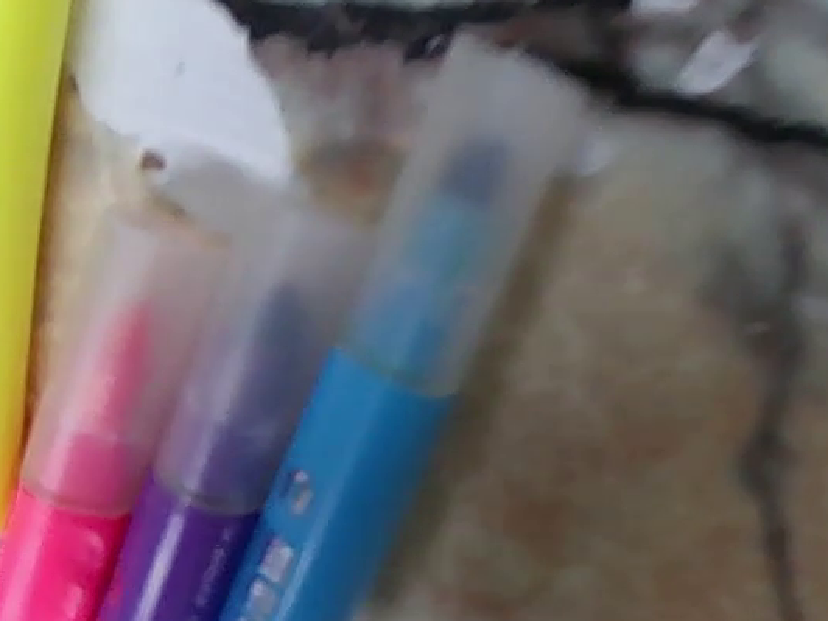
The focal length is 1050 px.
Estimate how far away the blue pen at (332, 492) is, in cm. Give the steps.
Physical size ≈ 1.4 cm
Edge pixels: (279, 469), (398, 522)
Size in the image = √((398 − 279)² + (522 − 469)²) = 130 px
Distance = focal length × physical size ÷ size in the image = 1050 × 1.4 ÷ 130 = 11.3 cm
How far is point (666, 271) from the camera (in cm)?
11.3
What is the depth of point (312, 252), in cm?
11.6
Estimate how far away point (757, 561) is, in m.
0.114
